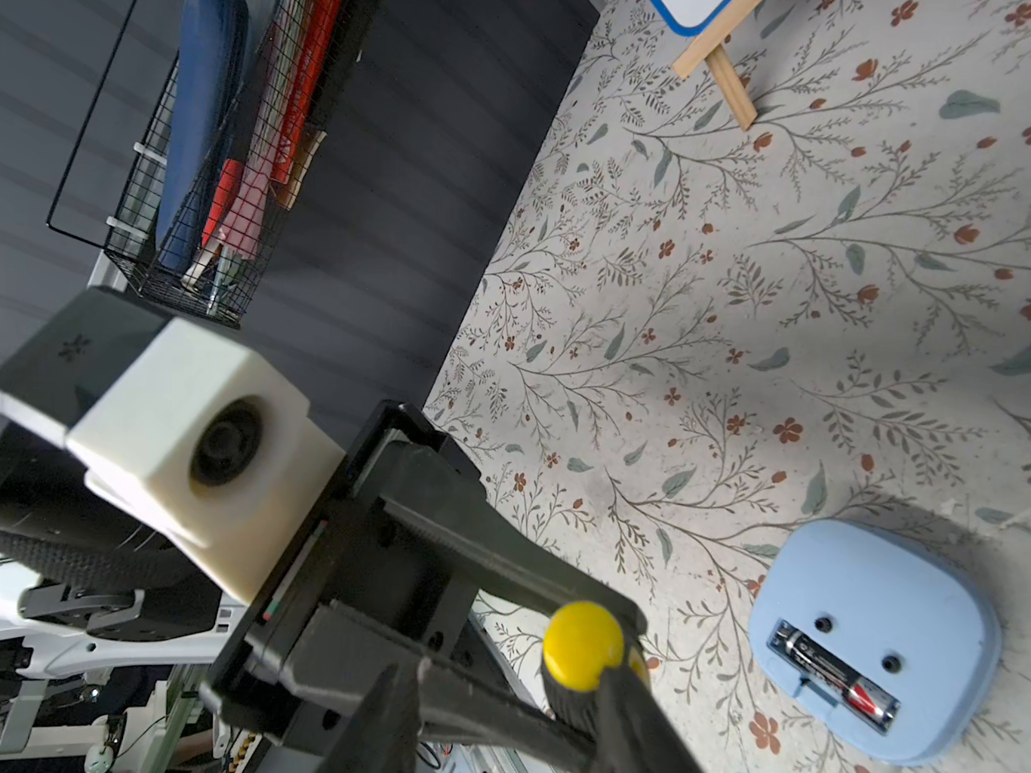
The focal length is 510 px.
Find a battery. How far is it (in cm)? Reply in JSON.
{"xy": [835, 676], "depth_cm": 24.9}
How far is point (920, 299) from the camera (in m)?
0.303
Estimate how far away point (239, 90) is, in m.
0.408
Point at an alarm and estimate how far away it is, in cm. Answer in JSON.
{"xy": [906, 586], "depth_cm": 23.7}
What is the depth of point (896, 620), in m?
0.237
